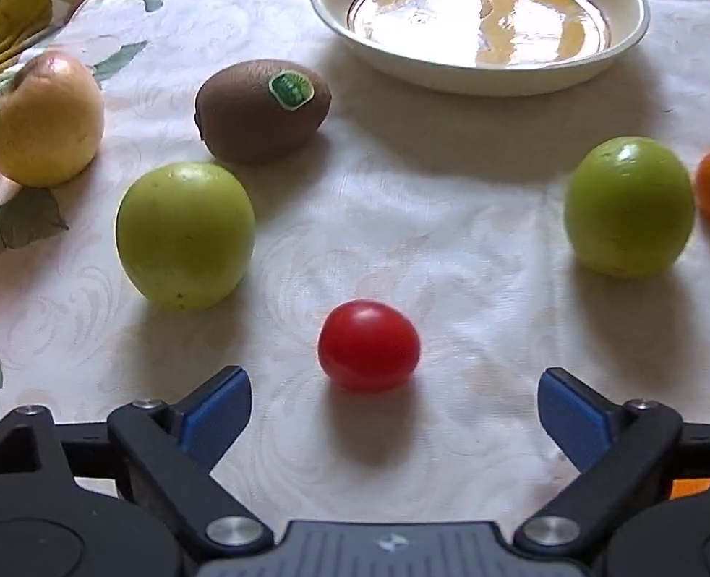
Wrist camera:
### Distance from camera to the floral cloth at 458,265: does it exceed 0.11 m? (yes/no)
yes

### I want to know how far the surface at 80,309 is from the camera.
approximately 0.21 m

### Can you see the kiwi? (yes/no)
yes

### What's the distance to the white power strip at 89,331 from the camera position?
I can't tell, because I don't see any white power strip.

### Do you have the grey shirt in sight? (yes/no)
no

